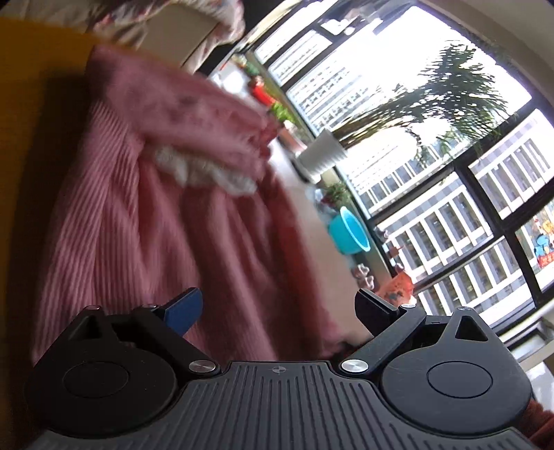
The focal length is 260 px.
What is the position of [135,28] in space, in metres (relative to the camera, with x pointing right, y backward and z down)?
(-0.448, -0.537, -0.632)

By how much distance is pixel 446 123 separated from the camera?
1608 mm

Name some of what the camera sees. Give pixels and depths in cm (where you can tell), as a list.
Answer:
- orange-brown table (35, 114)
- turquoise basin (348, 232): 176.9 cm
- white plant pot (321, 155): 198.0 cm
- pink ribbed garment (145, 221): 15.7 cm
- floral cloth (230, 16): 64.1 cm

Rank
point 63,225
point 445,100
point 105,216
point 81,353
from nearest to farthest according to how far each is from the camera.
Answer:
point 81,353
point 63,225
point 105,216
point 445,100

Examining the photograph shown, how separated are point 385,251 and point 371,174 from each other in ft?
2.238

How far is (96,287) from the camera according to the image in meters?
0.107

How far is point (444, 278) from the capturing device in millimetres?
1678

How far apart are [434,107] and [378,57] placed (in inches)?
37.05

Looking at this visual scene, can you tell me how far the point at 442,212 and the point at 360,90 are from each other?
1452 mm

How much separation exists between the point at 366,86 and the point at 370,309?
271.2 cm

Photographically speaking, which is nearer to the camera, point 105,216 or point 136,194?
point 105,216

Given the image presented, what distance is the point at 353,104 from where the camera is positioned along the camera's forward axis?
233.5cm

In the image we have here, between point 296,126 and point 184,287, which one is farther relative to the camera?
point 296,126

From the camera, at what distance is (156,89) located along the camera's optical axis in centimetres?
19.0

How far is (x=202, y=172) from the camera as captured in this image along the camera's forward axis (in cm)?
22.5

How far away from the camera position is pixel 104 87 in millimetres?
151

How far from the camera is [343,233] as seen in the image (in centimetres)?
179.2

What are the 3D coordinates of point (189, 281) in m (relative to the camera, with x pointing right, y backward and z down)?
(-0.057, -0.159, 0.034)
